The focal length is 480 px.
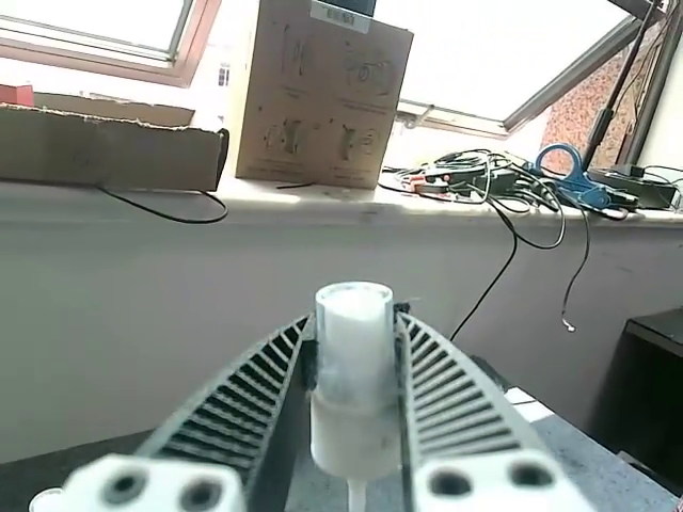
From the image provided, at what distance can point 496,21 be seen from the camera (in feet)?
2.918

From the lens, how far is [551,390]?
0.885 metres

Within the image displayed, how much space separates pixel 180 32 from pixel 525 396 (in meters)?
0.792

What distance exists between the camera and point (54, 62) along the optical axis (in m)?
0.744

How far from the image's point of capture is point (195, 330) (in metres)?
0.488

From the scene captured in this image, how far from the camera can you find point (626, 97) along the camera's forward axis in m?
0.917

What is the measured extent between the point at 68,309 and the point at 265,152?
227 millimetres

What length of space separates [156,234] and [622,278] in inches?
30.57

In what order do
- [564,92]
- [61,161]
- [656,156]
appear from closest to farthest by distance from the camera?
[61,161]
[656,156]
[564,92]

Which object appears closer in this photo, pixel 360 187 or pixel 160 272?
pixel 160 272

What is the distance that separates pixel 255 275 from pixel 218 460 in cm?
42.3

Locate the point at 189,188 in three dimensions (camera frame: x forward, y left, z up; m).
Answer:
(0.367, 0.115, 0.051)

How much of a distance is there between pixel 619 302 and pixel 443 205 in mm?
520

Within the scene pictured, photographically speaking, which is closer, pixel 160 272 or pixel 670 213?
pixel 160 272

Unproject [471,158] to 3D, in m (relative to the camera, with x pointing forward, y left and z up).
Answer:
(0.665, -0.179, 0.134)

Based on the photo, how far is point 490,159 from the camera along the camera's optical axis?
649mm

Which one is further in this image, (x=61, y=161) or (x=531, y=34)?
(x=531, y=34)

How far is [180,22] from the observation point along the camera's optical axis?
0.804 m

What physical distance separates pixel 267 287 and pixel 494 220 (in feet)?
0.962

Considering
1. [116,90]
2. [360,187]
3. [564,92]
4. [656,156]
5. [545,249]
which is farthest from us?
[564,92]

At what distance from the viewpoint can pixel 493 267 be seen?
692 millimetres

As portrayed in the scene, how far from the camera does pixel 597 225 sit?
0.738 meters

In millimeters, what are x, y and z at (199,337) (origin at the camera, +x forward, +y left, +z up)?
(493, 145, -84)
